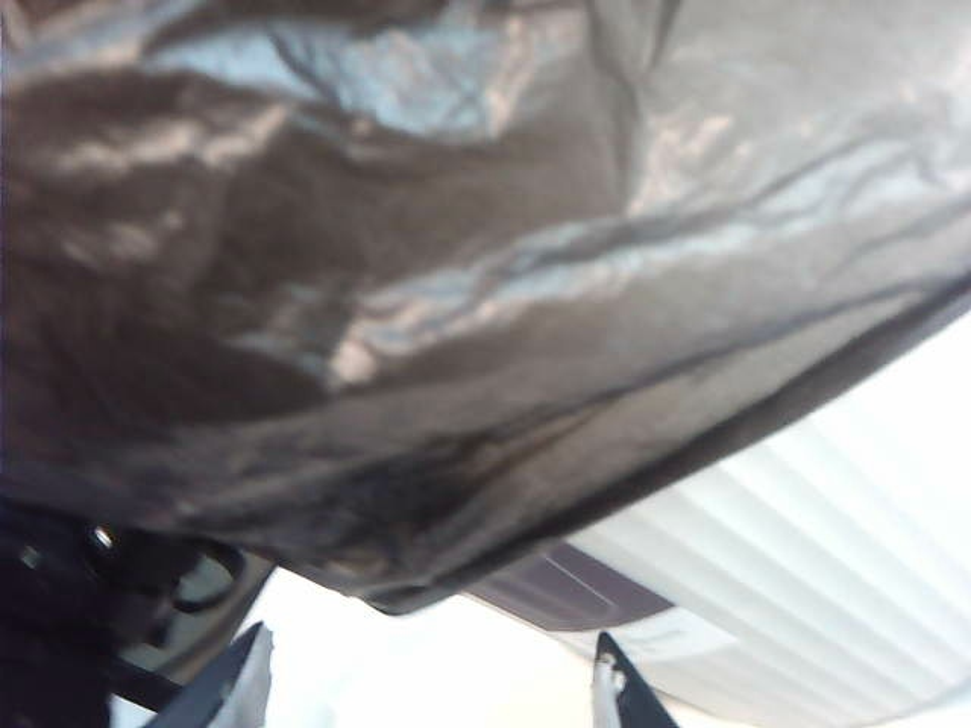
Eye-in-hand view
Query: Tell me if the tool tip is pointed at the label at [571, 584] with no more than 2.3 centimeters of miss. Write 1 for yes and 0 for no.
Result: 0
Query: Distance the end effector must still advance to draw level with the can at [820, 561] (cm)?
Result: Approximately 4.6 centimeters.
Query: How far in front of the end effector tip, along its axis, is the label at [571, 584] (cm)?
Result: Approximately 4.3 centimeters.
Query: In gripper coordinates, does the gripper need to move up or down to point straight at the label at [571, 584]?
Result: Down.
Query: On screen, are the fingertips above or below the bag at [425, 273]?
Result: Below.
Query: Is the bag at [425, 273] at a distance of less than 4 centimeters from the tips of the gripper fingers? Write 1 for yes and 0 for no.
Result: 0
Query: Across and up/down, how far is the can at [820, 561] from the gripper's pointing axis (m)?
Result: Right: 0.079 meters and down: 0.035 meters.
